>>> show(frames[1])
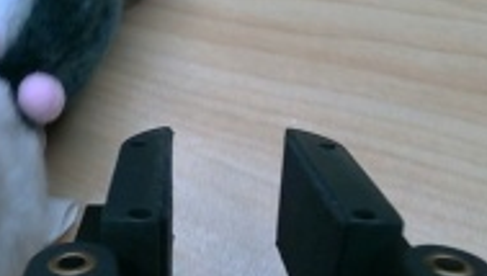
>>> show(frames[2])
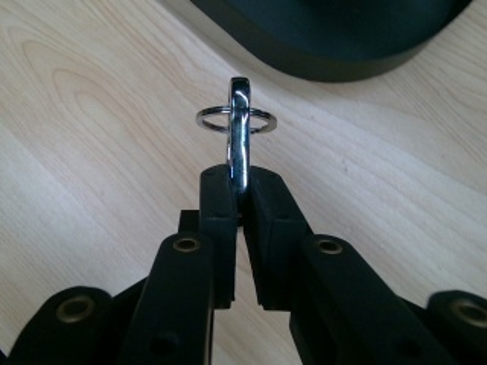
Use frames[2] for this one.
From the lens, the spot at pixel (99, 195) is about 7.5 inches away.
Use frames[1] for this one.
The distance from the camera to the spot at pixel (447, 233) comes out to 5.6 inches.
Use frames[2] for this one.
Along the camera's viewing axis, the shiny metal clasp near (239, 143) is 3.8 inches out.
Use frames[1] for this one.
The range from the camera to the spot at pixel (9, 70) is 4.3 inches.
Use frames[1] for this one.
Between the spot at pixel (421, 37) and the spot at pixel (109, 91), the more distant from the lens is the spot at pixel (421, 37).
